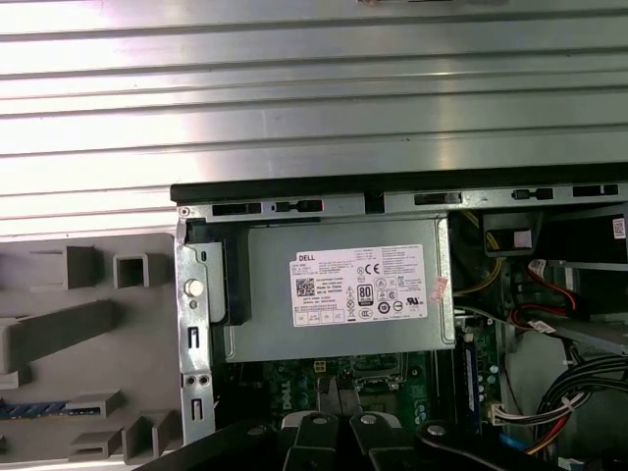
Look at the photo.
closer one (the power supply at (339, 295), the tray at (59, 335)): power supply
camera-to-surface at (347, 392) distance (m): 0.149
the slatted metal table at (295, 98) depth from viewpoint (m): 0.388
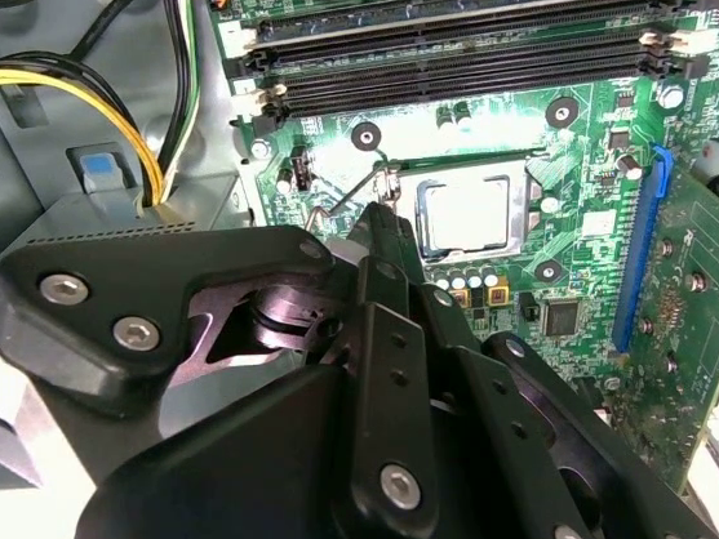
closer one (the surface at (427, 472), the surface at (256, 279)): surface at (427, 472)
camera-to-thin socket lever at (347, 197) distance (m): 0.218
the cpu at (464, 214) depth from viewpoint (m): 0.215
